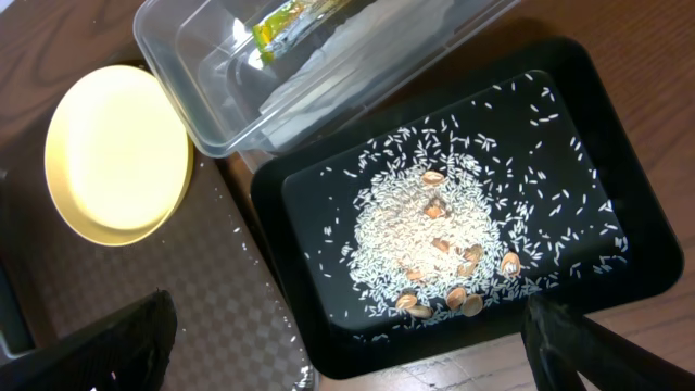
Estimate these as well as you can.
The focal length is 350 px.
How far into the scene is the point at (89,227), counting from the camera? A rough figure will do. Don't use digits.
Thirty-eight centimetres.
Between the point at (647,302) and the point at (163,275), which is at greater depth?
The point at (163,275).
How much distance separates the camera from the point at (211,200)? A rough figure will do. Don't use digits.
Thirty-five centimetres.
Checking: how far is the point at (415,158) from my camera right now? A rough figure will do. Don't use digits.
Thirty centimetres.
Could you estimate how far the point at (453,105) is from the camera? A rough figure will do. Don't use digits.
Twenty-nine centimetres.
Camera-to-point at (268,349) range? A rough figure will do. Don't use digits.
Thirty-three centimetres.
